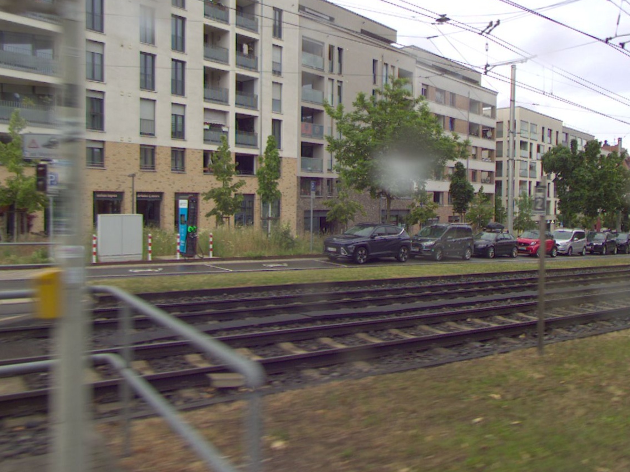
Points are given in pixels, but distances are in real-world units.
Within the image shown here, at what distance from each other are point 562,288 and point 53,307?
1098cm

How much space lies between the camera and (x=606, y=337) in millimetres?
6742

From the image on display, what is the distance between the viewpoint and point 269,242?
78.2 feet

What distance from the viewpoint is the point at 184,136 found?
37.7 metres

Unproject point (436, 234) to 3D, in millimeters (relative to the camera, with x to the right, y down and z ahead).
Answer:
(5734, -75, 25957)

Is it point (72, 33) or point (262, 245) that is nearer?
point (72, 33)

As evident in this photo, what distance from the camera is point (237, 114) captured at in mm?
43716

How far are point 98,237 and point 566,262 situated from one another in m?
16.9

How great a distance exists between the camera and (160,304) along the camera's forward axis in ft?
32.0

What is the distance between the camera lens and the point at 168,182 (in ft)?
121

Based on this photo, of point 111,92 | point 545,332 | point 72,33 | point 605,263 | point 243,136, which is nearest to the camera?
point 72,33

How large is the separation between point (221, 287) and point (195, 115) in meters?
29.1

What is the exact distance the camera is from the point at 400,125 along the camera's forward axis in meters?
25.7

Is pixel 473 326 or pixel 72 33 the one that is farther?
pixel 473 326

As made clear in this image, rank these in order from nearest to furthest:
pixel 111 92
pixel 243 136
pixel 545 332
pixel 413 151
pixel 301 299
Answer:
pixel 545 332 → pixel 301 299 → pixel 413 151 → pixel 111 92 → pixel 243 136

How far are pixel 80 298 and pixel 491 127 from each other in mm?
72924

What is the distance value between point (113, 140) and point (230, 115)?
9.76m

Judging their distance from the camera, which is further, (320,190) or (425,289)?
(320,190)

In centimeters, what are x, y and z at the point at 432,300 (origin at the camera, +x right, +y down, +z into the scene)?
(222, 117, 1042)

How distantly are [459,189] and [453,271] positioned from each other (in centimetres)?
1830

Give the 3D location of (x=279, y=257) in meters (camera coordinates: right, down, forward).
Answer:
(-1.44, 0.85, 22.23)

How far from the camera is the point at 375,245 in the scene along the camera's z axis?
23.0 m

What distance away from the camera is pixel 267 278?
1251 cm
